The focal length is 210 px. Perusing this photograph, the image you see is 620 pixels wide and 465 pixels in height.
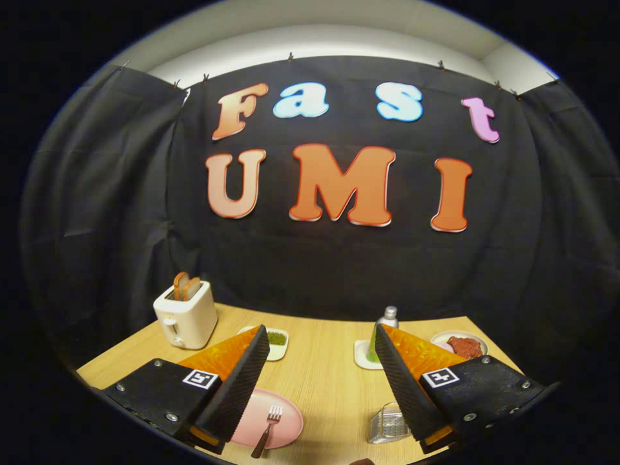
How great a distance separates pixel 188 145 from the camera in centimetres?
85.3

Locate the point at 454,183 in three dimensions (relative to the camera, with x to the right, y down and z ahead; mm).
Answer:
(503, -205, 603)

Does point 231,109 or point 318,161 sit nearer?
point 318,161

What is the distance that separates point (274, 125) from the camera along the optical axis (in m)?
0.730

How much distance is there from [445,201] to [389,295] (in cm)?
44.9

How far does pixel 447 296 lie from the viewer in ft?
2.185

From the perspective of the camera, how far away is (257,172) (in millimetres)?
775

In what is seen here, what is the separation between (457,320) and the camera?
1.871 ft

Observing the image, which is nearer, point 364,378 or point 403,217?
point 364,378

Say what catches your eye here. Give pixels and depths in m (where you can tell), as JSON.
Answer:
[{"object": "white coaster", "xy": [363, 358], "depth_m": 0.454}, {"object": "wooden table", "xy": [325, 381], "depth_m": 0.375}, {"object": "pink plate", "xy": [283, 423]}, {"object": "white toaster", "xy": [186, 316], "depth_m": 0.427}, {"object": "wire cutlery holder", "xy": [388, 425]}]

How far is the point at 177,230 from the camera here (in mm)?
916

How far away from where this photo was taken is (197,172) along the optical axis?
2.807 ft

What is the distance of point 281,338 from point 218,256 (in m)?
0.529

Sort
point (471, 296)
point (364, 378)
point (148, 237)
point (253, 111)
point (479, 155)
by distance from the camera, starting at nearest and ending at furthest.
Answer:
point (364, 378)
point (479, 155)
point (471, 296)
point (253, 111)
point (148, 237)

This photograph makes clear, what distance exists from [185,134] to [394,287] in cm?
127.8

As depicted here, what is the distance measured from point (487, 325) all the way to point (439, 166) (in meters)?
0.843

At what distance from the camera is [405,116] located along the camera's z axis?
23.82 inches

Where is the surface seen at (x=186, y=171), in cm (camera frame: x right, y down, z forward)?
(-61.0, -34.8, 87.5)
